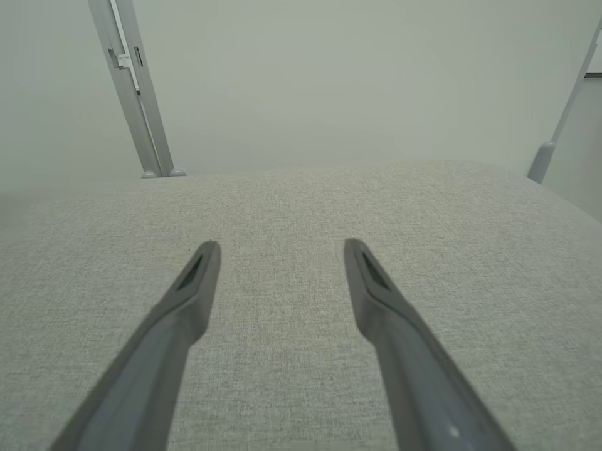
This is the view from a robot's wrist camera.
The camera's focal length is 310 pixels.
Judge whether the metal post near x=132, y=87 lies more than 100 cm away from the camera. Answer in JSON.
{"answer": false}

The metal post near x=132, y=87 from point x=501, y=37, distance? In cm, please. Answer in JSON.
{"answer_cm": 76.9}

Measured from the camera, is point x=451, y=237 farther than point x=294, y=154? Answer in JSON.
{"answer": false}

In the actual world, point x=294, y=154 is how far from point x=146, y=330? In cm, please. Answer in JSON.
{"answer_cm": 69.5}

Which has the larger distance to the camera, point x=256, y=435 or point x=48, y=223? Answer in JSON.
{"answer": "point x=48, y=223"}

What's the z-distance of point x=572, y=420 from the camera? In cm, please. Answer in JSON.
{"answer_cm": 15.8}

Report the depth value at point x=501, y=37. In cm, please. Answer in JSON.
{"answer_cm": 65.9}

